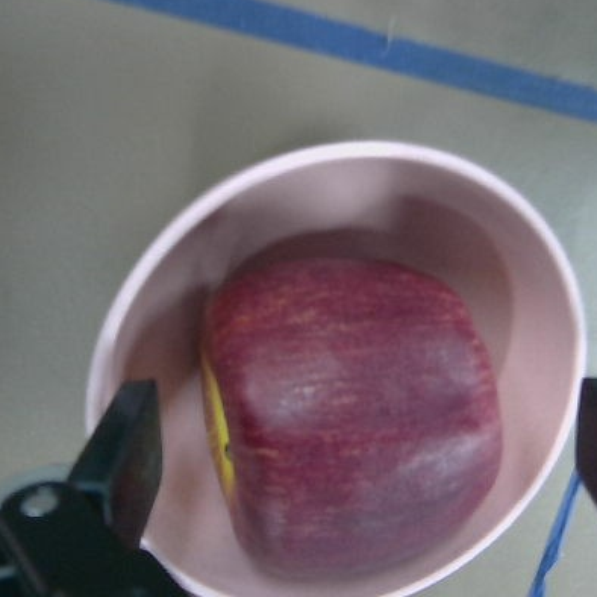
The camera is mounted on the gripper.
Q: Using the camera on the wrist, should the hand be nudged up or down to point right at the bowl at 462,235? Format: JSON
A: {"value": "up"}
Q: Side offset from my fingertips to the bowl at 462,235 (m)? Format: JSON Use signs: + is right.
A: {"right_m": 0.027}
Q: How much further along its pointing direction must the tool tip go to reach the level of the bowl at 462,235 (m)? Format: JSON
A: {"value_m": 0.036}
